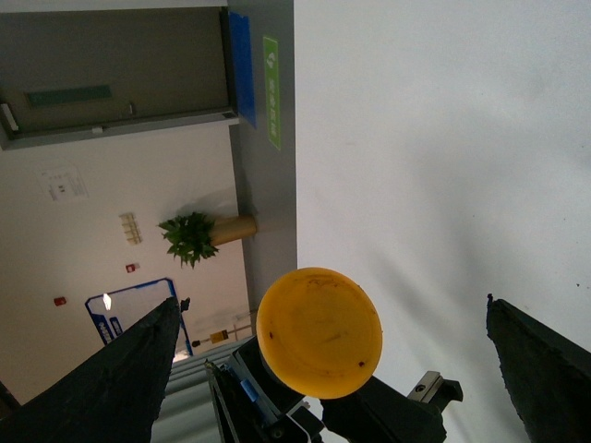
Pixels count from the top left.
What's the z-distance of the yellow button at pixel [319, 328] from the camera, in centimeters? 10.1 centimeters
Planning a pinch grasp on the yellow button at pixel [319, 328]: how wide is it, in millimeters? 35 millimeters
